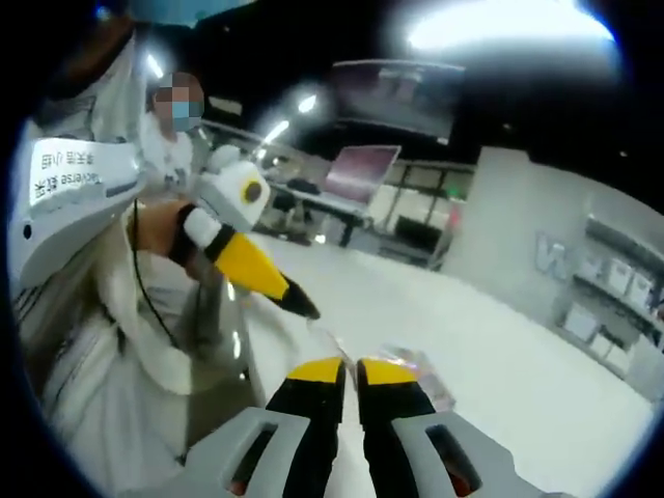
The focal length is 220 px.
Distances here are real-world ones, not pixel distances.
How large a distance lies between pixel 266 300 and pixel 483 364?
306 millimetres

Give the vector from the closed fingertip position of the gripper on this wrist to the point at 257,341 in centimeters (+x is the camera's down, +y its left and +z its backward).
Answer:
(1.4, 8.1, -3.2)

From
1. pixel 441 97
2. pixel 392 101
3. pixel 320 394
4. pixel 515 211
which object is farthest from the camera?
pixel 515 211

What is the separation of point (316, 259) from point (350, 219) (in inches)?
14.92

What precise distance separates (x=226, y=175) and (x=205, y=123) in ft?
16.65

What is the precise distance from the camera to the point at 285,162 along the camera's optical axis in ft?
14.00

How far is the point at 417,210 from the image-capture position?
3912 mm

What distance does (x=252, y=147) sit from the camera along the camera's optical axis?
12.863 feet

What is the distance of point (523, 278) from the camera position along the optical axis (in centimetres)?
196.2

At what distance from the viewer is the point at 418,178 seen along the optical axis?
392.8cm

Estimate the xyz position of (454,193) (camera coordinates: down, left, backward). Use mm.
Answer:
(-1102, -1933, -3390)

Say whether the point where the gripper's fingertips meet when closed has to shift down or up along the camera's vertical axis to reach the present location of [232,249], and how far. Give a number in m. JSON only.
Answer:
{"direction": "up", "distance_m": 0.061}

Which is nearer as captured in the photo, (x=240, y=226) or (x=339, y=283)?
(x=240, y=226)

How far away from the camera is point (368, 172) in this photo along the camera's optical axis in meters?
0.70

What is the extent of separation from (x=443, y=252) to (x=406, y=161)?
2433 millimetres

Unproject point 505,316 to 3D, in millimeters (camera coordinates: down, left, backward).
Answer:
(219, -587, -620)

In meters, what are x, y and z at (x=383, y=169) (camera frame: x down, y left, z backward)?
(-0.274, -0.124, -0.648)

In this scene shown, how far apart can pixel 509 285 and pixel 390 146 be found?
2.42m

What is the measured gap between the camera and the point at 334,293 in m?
0.33

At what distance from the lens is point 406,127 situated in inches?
23.46

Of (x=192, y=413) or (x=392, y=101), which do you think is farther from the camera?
(x=392, y=101)

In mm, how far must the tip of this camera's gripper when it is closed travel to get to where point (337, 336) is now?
93

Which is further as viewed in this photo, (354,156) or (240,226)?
(354,156)

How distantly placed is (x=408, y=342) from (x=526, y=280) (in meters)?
2.67

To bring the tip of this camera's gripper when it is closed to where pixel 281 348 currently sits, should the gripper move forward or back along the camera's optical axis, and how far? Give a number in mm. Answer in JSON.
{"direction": "forward", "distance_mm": 38}

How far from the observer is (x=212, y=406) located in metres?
0.20

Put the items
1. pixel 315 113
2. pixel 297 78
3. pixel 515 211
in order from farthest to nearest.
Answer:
pixel 297 78
pixel 515 211
pixel 315 113
